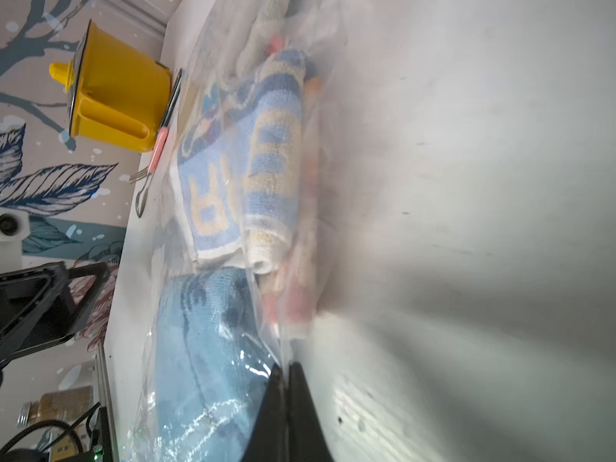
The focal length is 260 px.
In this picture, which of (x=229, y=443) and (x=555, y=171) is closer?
(x=555, y=171)

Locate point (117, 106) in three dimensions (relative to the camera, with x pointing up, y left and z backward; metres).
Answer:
(0.174, 0.287, -0.363)

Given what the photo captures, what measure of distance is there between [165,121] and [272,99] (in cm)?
37.9

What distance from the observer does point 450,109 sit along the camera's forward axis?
10.1 cm

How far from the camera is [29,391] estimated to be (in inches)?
21.96

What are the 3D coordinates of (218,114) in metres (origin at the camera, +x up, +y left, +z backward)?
(0.072, 0.060, -0.165)

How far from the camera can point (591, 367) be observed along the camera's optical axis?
0.072 metres

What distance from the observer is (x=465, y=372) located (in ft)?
0.296

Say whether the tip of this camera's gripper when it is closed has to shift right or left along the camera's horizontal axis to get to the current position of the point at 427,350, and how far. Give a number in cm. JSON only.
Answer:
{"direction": "right", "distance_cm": 5.1}

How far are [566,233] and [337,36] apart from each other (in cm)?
13.6

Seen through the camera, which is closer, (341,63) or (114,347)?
(341,63)

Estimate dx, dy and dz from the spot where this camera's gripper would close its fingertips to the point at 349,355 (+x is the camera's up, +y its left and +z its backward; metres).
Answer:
(-0.003, -0.026, -0.025)

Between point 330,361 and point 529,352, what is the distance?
75mm

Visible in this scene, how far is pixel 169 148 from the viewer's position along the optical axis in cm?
39.2

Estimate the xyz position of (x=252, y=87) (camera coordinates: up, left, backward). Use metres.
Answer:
(0.075, 0.032, -0.142)

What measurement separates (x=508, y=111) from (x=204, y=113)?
0.173 m

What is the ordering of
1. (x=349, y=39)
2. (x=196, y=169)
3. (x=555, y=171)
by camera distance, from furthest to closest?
(x=196, y=169), (x=349, y=39), (x=555, y=171)

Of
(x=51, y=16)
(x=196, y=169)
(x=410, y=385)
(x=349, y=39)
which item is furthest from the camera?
(x=51, y=16)

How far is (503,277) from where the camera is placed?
8.6 cm

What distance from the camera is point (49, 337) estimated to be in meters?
0.234

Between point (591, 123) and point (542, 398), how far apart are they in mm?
71

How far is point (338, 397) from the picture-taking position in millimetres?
122

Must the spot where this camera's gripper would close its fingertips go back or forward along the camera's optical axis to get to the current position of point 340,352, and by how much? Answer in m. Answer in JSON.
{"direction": "forward", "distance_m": 0.028}

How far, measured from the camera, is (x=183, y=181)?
18.8cm

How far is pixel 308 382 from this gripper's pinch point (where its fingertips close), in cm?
4.7

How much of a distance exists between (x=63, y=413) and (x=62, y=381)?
0.509ft

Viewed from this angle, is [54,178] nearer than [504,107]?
No
